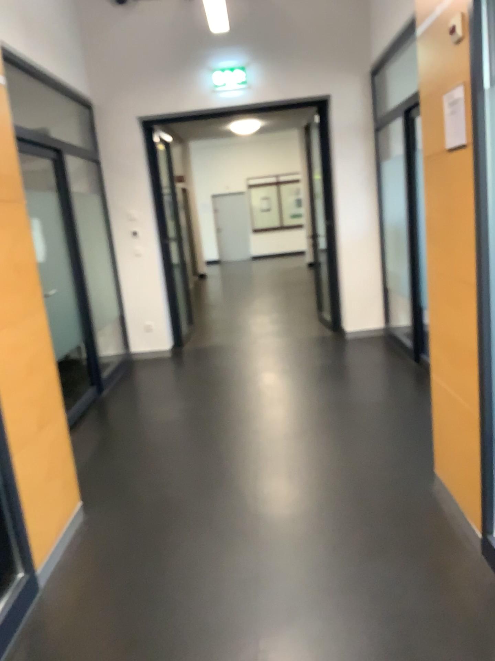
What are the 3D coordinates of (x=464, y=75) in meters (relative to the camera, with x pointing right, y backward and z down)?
(0.73, -1.90, -0.86)

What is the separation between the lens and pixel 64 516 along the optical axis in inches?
104

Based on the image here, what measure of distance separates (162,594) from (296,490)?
916 millimetres

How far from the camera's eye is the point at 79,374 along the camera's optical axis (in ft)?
15.9

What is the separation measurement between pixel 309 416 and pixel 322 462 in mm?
718

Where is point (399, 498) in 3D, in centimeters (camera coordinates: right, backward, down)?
(73, -269, 82)

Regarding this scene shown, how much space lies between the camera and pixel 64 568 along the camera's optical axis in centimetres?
241

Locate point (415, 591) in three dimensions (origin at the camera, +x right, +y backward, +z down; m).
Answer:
(0.61, -2.06, 0.97)

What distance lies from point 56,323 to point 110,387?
2.37 ft

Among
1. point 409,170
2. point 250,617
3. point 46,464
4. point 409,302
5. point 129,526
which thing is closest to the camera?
point 250,617

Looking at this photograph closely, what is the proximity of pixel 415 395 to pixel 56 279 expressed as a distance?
9.38ft

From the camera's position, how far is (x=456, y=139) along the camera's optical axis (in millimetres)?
2025

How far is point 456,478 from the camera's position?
7.89 feet

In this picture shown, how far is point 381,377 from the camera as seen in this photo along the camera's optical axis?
445cm

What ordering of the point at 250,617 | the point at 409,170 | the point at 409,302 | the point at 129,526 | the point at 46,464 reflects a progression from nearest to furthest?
the point at 250,617 < the point at 46,464 < the point at 129,526 < the point at 409,170 < the point at 409,302

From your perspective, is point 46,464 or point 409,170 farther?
point 409,170

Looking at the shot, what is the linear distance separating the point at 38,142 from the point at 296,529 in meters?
3.23

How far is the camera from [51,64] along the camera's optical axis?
435cm

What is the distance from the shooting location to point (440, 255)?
7.58 ft

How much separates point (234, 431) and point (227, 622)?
5.80 ft

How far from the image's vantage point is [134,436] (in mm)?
3822

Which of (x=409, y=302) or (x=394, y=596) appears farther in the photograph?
(x=409, y=302)
